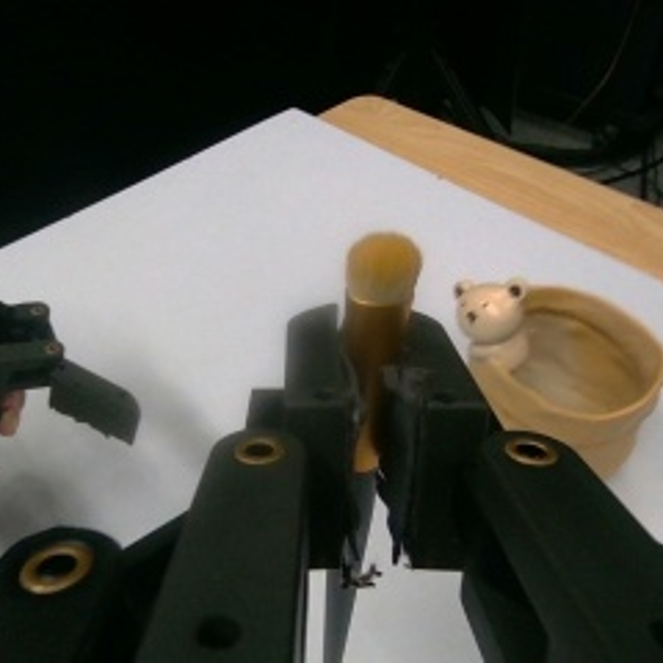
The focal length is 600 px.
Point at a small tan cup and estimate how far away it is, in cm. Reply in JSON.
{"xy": [578, 379], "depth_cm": 30.3}
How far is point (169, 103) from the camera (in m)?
1.065
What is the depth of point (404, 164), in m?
0.509
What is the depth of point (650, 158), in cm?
150.5
